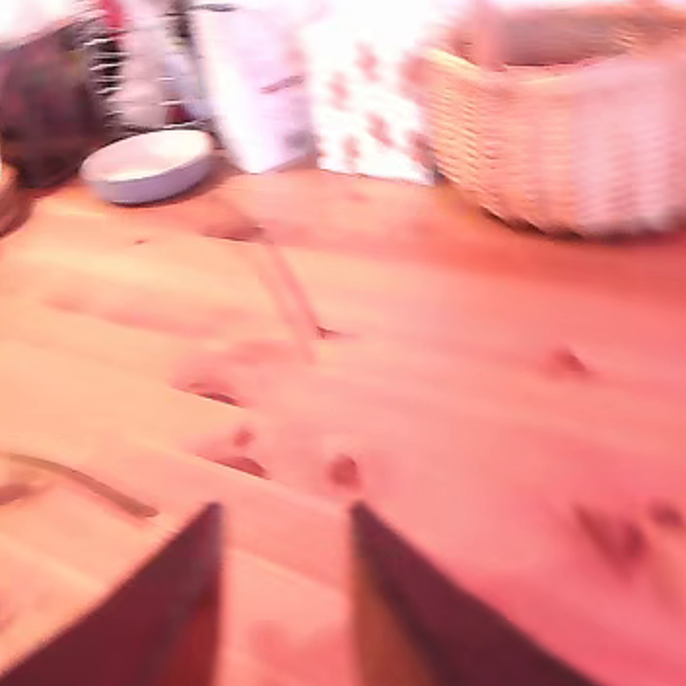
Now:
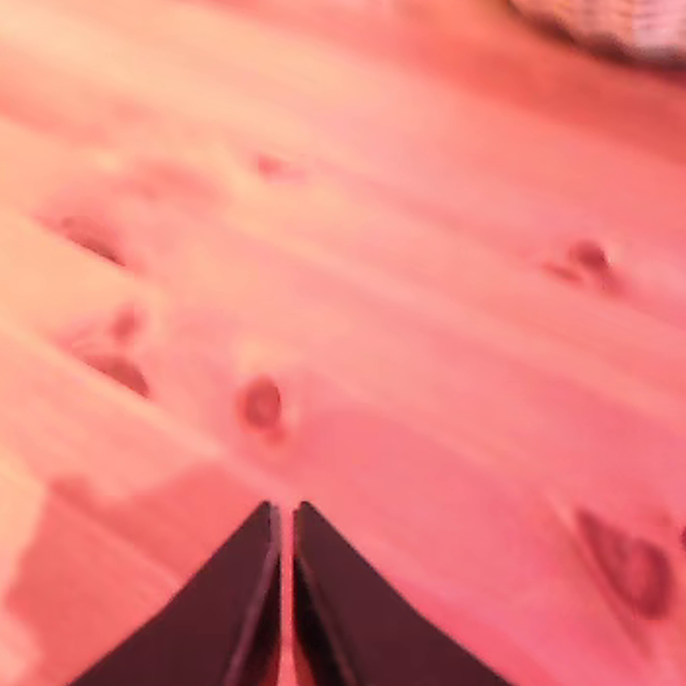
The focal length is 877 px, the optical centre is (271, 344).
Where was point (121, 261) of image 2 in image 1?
[235, 402]
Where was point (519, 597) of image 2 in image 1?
[538, 558]
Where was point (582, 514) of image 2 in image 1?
[576, 508]
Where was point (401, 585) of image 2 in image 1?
[454, 561]
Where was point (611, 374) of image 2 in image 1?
[588, 425]
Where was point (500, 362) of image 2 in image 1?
[509, 428]
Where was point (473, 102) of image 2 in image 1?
[472, 279]
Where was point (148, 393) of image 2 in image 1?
[265, 475]
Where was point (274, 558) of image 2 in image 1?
on the gripper
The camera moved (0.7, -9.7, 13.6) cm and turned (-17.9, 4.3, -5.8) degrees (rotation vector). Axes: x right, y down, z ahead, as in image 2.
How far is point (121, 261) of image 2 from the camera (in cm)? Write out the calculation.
Match in image 1: (235, 402)
Lens distortion: small
With the camera's turn undone = (235, 402) rotated by (17.9, -4.3, 5.8) degrees = (175, 116)
Shift in y = 116 - 261 = -145 px
Pixels from centre = 116 - 344 = -228 px
Depth = (focal length * move down - pixels from centre * move ahead) / shift = (877 * (-9.7) - (-228) * 13.6) / (-145) = (-8506.9 - (-3100.8)) / (-145) = -5406.1 / (-145) = 37.3 cm
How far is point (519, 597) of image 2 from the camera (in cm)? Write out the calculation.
Match in image 1: (538, 558)
Lens distortion: small
With the camera's turn undone = (538, 558) rotated by (17.9, -4.3, 5.8) degrees = (452, 300)
Shift in y = 300 - 597 = -297 px
Pixels from centre = 300 - 344 = -44 px
Depth = (focal length * move down - pixels from centre * move ahead) / shift = (877 * (-9.7) - (-44) * 13.6) / (-297) = (-8506.9 - (-598.4)) / (-297) = -7908.5 / (-297) = 26.6 cm
